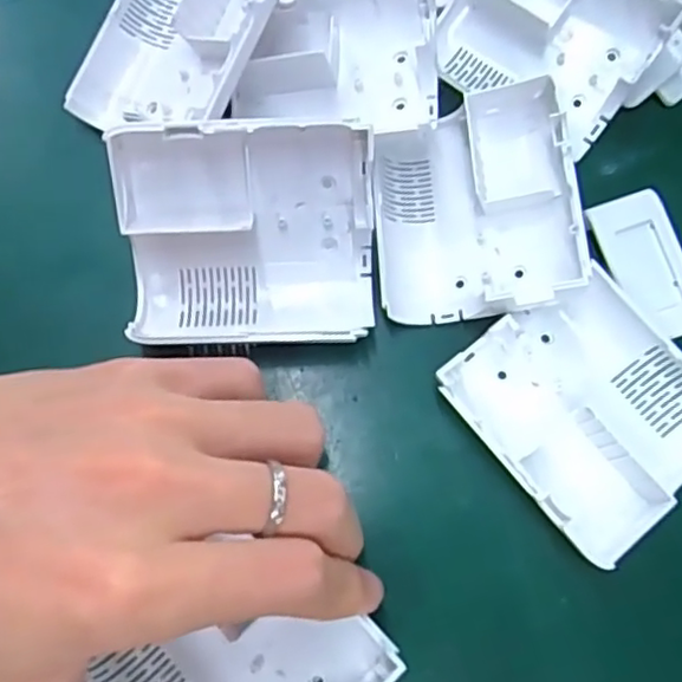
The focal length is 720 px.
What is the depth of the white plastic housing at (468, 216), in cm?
25.3
